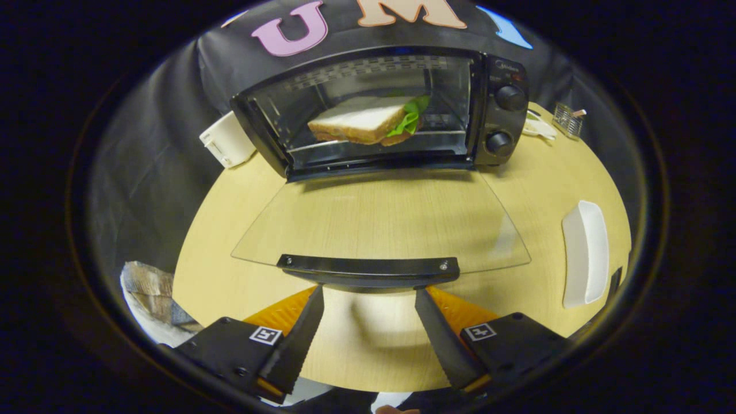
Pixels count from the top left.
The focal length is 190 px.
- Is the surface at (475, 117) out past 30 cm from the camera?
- no
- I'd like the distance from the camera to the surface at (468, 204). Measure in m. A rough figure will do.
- 0.20 m
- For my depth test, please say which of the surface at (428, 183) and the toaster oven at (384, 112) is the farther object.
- the surface at (428, 183)
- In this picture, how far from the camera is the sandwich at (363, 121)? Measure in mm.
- 151 mm
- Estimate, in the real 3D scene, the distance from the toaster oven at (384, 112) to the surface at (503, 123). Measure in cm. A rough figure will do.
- 13 cm
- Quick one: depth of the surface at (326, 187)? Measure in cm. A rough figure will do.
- 26 cm
